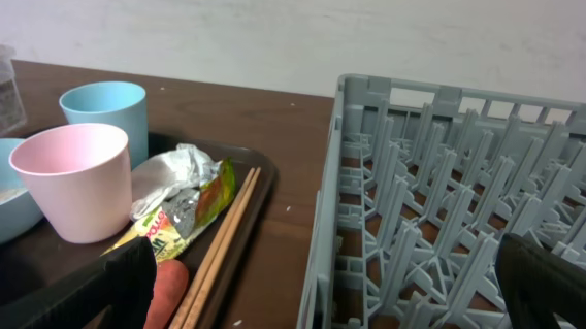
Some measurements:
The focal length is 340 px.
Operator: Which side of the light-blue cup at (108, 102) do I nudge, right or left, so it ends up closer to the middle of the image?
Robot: Left.
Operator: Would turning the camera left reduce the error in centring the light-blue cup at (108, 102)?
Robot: Yes.
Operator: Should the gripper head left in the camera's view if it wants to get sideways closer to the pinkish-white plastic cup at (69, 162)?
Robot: Yes.
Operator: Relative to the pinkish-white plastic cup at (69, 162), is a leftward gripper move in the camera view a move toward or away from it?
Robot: Toward.
